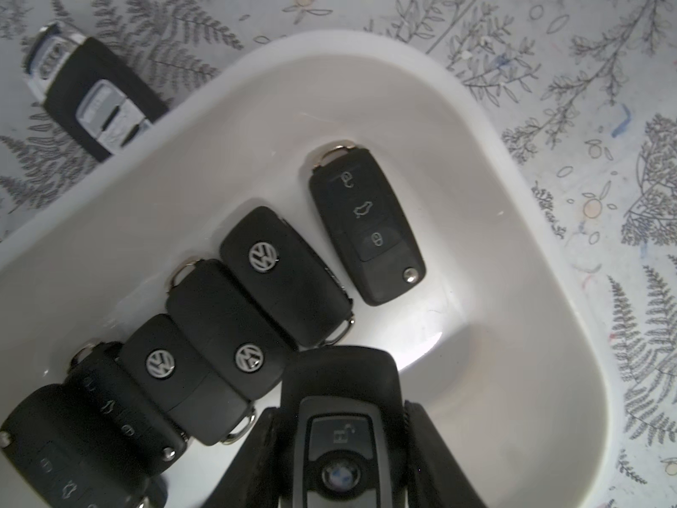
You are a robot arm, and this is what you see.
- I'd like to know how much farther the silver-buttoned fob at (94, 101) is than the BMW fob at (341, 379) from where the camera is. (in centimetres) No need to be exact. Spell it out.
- four centimetres
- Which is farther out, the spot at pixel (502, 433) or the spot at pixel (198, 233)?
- the spot at pixel (198, 233)
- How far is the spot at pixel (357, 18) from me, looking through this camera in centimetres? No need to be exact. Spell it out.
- thirteen centimetres
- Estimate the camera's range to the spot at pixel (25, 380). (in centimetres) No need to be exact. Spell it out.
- fifteen centimetres
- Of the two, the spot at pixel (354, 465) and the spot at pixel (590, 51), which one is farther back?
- the spot at pixel (590, 51)
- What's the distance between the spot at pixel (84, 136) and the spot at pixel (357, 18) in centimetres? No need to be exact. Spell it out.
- thirteen centimetres
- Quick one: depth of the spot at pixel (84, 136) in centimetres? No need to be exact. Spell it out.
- thirteen centimetres
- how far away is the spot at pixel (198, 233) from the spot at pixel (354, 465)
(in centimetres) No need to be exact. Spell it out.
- twelve centimetres
